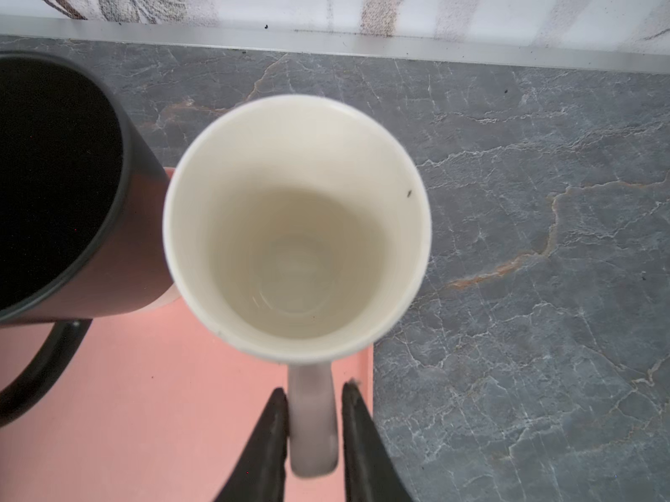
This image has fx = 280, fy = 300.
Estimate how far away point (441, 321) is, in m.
0.19
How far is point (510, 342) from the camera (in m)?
0.18
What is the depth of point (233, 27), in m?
0.26
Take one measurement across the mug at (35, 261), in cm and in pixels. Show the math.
True size: about 12.6 cm
Opposite edges: (35, 53), (35, 402)
Apparent size = 402 - 53 = 349 px
